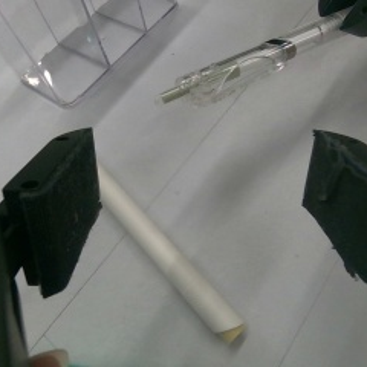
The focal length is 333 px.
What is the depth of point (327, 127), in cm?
18.7
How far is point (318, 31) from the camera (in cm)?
15.0
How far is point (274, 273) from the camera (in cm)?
15.4
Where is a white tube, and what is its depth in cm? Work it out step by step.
Location: (162, 255)
Endpoints: (155, 262), (174, 245)
Size in pixels = sqrt((174 - 155)^2 + (262 - 245)^2) = 25 px
Real size ≈ 1.2 cm
Distance from the camera = focal length * real size / size in pixels = 333 * 1.2 / 25 = 16.0 cm
